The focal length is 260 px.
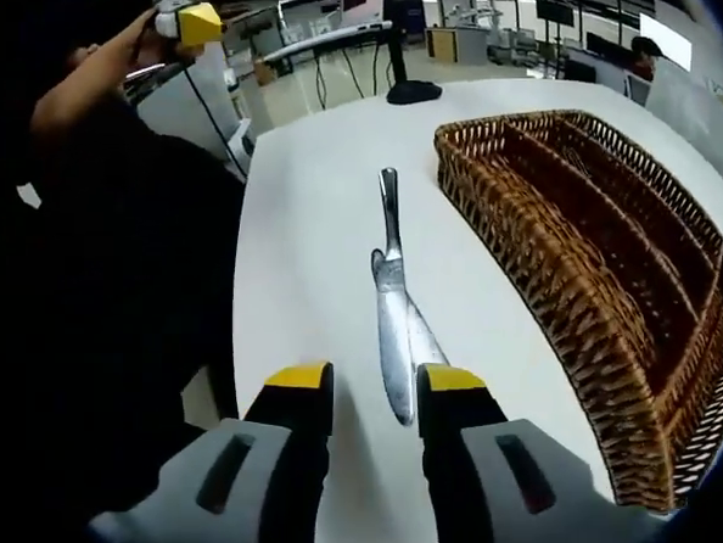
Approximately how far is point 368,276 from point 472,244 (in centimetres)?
8.2

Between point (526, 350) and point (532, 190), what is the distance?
14.9cm

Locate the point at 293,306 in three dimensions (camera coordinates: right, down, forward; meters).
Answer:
(-0.049, 0.026, 0.184)

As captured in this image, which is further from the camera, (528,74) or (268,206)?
(528,74)

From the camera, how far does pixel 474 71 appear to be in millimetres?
3028

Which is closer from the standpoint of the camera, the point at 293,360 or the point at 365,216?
the point at 293,360

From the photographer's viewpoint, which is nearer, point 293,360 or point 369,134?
point 293,360

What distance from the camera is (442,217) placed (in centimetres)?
20.2

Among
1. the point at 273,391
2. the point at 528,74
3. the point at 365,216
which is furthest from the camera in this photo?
the point at 528,74

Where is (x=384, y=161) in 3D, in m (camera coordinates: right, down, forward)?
(0.025, -0.124, 0.271)

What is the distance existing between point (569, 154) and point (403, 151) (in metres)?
0.199

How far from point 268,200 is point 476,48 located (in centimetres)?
540.4

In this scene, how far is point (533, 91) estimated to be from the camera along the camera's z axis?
0.368m

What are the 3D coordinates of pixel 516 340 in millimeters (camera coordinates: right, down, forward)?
(93, 43, 132)

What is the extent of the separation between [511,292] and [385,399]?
10.5 cm

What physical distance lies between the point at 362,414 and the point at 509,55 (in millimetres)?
5944

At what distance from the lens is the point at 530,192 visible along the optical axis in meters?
0.189

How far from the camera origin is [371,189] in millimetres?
244

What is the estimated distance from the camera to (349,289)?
0.598 ft

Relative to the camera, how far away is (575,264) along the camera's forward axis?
9.4cm

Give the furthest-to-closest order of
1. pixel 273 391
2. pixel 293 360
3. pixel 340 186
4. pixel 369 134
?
pixel 369 134
pixel 340 186
pixel 293 360
pixel 273 391

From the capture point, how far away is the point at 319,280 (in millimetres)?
192

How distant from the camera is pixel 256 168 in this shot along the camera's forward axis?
13.32 inches
